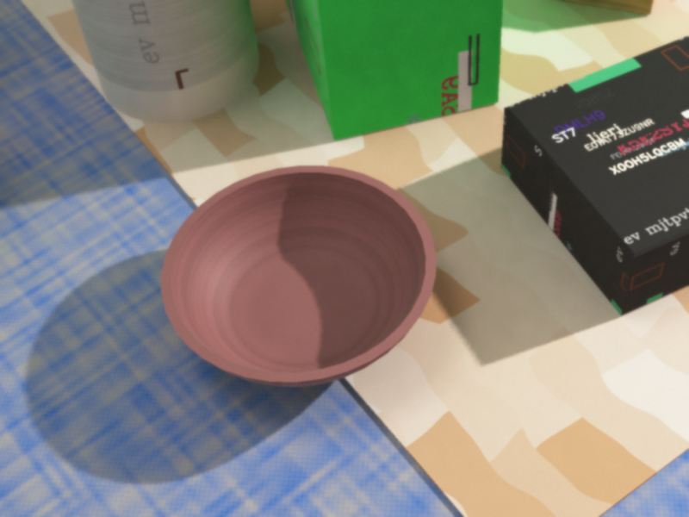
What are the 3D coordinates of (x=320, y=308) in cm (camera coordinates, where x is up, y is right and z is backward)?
(-1.5, -0.7, -31.7)

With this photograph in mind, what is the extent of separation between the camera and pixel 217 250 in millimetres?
323

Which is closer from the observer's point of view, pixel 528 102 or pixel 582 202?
pixel 582 202

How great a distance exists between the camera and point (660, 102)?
326 millimetres

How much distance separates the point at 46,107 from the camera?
39.2 cm

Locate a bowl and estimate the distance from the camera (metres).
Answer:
(299,275), 0.325 metres

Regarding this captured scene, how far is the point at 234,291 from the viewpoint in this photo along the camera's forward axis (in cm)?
32.2

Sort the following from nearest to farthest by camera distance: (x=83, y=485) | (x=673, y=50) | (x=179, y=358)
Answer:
(x=83, y=485) < (x=179, y=358) < (x=673, y=50)

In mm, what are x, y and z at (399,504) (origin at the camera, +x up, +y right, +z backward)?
(-65, 15, -280)

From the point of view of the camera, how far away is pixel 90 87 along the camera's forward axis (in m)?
0.40

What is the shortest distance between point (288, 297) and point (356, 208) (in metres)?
0.04

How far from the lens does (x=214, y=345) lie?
0.30m

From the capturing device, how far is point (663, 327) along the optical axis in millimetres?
308

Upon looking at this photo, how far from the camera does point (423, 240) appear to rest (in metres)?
0.30

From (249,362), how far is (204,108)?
0.377 ft

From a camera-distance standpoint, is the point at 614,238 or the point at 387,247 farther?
the point at 387,247

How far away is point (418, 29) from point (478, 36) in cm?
2.2

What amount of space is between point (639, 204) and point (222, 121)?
0.15 metres
